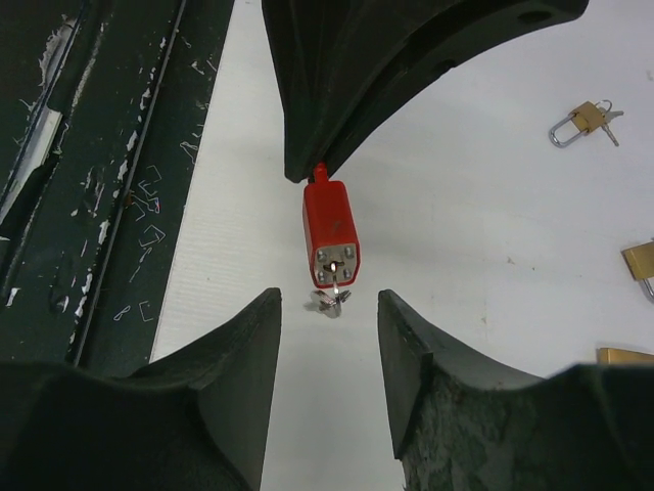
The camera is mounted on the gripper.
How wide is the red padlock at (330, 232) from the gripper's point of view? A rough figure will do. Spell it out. two centimetres
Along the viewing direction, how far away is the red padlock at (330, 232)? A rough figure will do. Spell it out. fourteen centimetres
